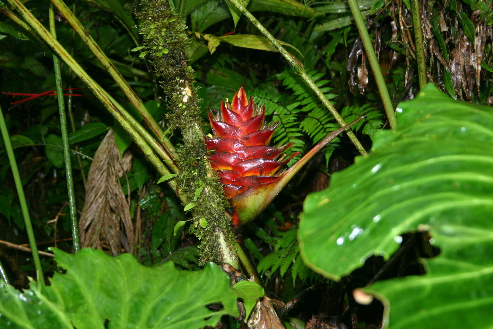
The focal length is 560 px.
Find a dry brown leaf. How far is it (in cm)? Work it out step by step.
Position in the image: (106, 202)
Edges: (106, 133), (113, 255)
Size in pixels = √((113 - 106)² + (255 - 133)²) = 122 px
Actual size ≈ 29.0 cm
Distance from the camera = focal length · actual size / size in pixels = 560 · 29.0 / 122 = 133.1 cm
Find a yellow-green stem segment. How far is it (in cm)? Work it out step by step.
Position in the image: (66, 142)
Edges: (50, 6), (78, 251)
Size in pixels = √((78 - 50)² + (251 - 6)²) = 247 px
Actual size ≈ 47.2 cm
Distance from the camera = focal length · actual size / size in pixels = 560 · 47.2 / 247 = 107.0 cm
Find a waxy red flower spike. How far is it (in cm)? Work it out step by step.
Position in the image: (251, 156)
Edges: (237, 92), (261, 210)
Size in pixels = √((261 - 237)² + (210 - 92)²) = 120 px
Actual size ≈ 20.0 cm
Distance from the camera = focal length · actual size / size in pixels = 560 · 20.0 / 120 = 93.3 cm
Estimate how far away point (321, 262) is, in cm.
62.1
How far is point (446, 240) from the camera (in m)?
0.605
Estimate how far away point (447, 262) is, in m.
0.608
